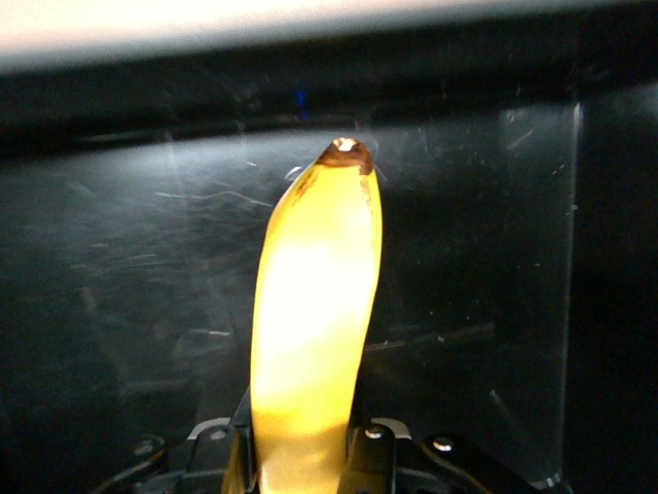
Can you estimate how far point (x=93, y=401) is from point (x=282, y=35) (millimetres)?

201

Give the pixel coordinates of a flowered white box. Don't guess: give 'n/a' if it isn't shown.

n/a

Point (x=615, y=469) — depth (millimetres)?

192

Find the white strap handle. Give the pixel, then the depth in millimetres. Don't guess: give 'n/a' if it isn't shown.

n/a

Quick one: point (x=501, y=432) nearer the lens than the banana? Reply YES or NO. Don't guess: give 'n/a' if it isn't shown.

NO

